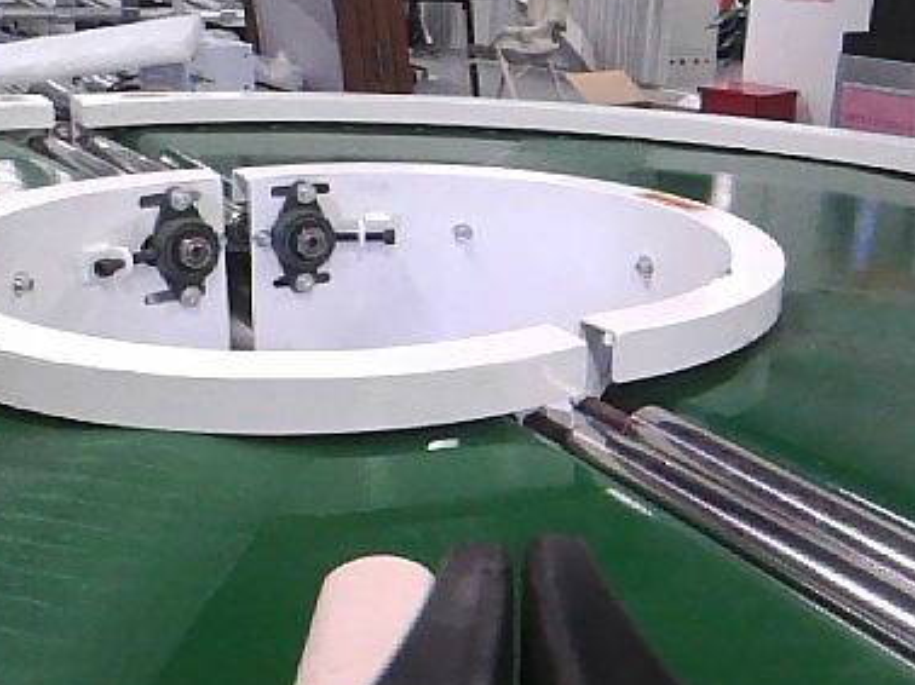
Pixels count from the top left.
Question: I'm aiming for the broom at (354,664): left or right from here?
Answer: left

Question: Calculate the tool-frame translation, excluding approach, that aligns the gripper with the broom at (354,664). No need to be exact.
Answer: left: 0.04m, down: 0.14m

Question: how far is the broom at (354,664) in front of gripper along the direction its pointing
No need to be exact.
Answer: 0.18m

